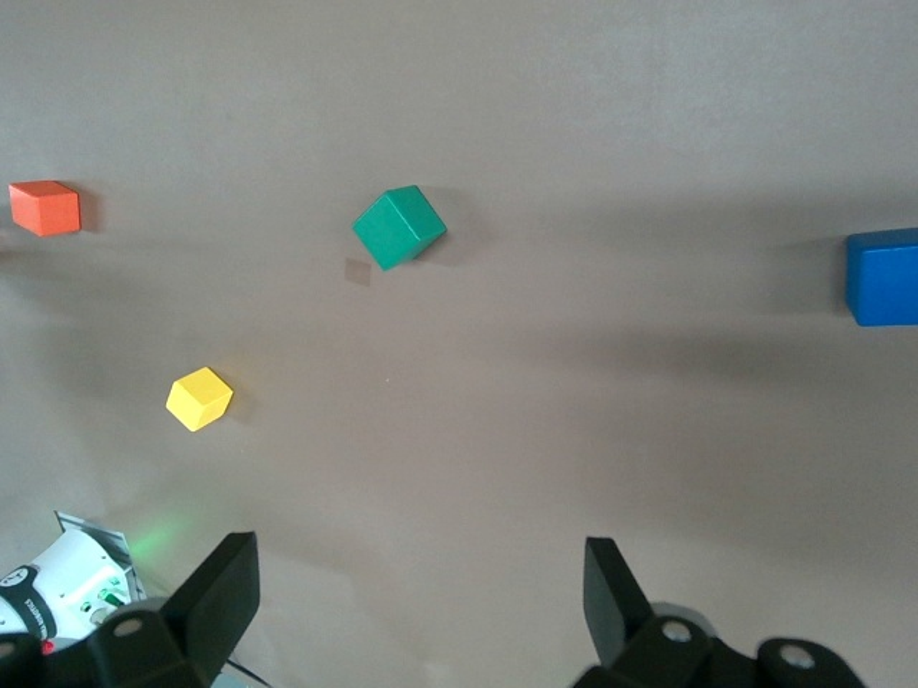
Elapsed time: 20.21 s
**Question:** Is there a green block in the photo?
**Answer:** Yes, there is.

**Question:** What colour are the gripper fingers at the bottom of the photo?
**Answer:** The gripper fingers are black.

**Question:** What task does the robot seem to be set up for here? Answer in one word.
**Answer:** Sorting

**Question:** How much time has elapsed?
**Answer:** The elapsed time is 20.21 s.

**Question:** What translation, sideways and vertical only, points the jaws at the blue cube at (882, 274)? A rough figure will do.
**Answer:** Shift 26 centimeters right and 8 centimeters up.

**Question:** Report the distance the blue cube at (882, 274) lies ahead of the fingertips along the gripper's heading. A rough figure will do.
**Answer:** Looks like 17 centimeters.

